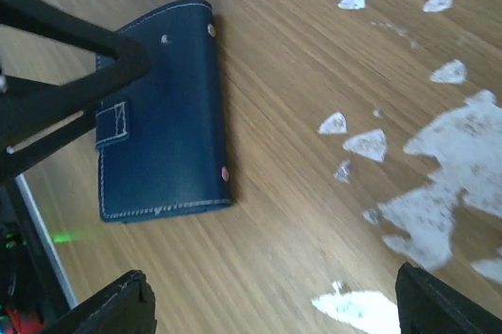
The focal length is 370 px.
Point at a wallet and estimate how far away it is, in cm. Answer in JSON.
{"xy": [161, 144], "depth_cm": 17.8}
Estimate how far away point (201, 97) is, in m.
0.175
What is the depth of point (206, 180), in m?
0.168
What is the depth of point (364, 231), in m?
0.143
